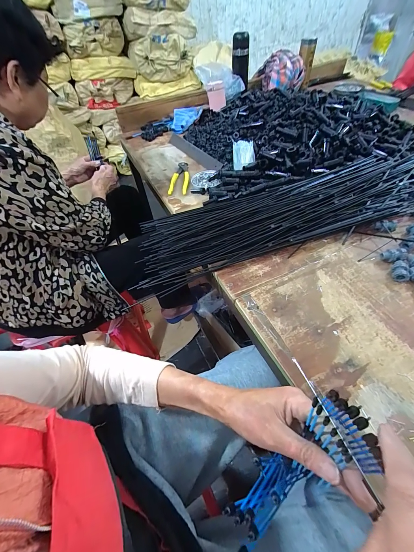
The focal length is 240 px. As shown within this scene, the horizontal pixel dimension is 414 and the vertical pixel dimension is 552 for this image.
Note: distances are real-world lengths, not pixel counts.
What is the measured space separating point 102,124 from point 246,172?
173.8cm

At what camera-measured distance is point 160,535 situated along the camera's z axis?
324 mm

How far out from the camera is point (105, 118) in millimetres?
1799

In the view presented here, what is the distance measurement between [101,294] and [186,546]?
1.791 ft

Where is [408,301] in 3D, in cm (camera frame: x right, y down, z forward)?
(32.6, 4.1, 39.1)

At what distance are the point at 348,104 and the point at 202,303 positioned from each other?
84.0 cm

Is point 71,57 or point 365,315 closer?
point 365,315

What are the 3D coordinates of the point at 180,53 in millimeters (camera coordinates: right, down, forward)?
(-173, -1463, 1590)

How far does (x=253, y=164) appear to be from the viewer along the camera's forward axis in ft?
2.13

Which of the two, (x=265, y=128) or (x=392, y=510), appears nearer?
(x=392, y=510)

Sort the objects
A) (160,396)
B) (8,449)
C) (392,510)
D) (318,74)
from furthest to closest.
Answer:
1. (318,74)
2. (160,396)
3. (8,449)
4. (392,510)

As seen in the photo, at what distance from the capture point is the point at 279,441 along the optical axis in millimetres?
228

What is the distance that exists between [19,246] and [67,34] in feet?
5.48

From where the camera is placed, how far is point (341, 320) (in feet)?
1.25

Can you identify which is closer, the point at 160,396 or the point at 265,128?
the point at 160,396

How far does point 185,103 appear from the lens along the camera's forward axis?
37.30 inches

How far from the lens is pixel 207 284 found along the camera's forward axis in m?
1.11

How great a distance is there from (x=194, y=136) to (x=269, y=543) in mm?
983

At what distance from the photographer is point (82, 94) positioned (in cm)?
166.8

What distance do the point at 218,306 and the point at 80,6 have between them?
1.95 m

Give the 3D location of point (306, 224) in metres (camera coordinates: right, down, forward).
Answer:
(0.197, -0.101, 0.477)

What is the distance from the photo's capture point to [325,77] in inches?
43.44

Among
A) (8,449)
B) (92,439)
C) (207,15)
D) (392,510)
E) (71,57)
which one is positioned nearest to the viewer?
(392,510)
